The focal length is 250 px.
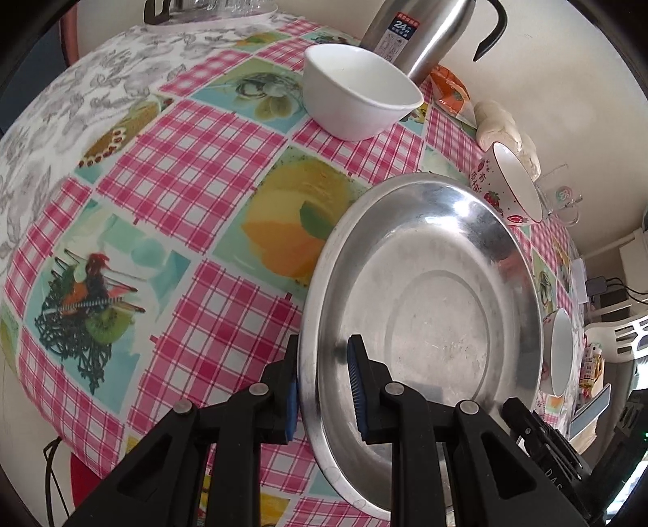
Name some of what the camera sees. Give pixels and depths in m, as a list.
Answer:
- small white bowl (357,93): 0.147 m
- checked tablecloth (195,162): 0.158 m

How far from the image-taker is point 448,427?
0.208 feet

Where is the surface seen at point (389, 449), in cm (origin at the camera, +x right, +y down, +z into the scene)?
(4.0, 10.4, 12.2)

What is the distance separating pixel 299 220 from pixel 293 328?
0.08 meters

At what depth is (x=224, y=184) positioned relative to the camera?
0.16 meters

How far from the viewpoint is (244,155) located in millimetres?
173

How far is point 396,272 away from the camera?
0.16 m

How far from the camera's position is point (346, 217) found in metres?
0.12

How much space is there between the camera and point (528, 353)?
0.17 m

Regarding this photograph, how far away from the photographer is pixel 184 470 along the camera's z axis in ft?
0.14

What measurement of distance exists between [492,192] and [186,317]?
0.31 metres

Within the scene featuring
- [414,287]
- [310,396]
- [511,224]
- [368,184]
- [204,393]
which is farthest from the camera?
[511,224]

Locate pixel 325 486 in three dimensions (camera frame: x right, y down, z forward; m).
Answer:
(0.001, 0.143, 0.127)

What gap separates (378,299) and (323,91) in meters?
0.17

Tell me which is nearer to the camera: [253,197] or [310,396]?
[310,396]

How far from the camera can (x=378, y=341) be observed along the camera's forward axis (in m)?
0.14

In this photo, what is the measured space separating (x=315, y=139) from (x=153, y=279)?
0.576 feet

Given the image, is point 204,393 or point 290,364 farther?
point 204,393
